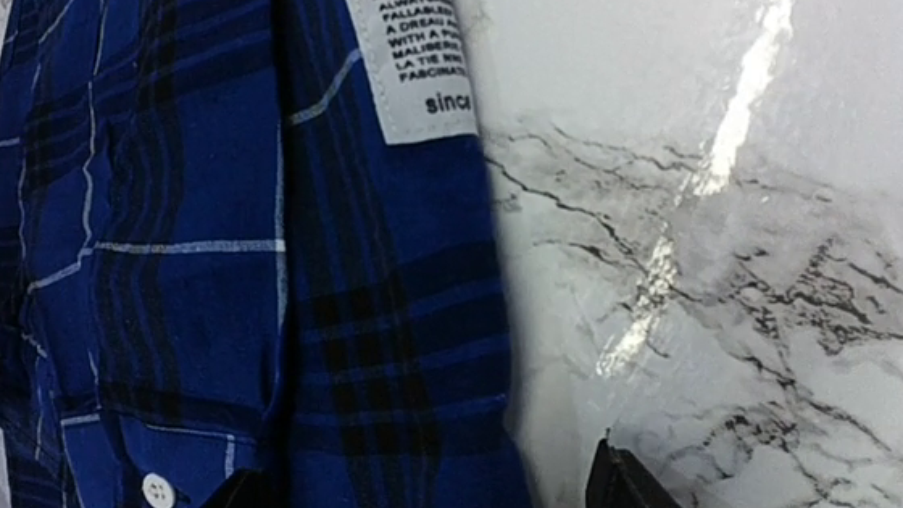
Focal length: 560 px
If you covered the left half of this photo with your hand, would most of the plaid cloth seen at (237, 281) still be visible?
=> no
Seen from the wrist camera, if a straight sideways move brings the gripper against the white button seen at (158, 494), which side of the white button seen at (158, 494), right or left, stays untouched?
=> left
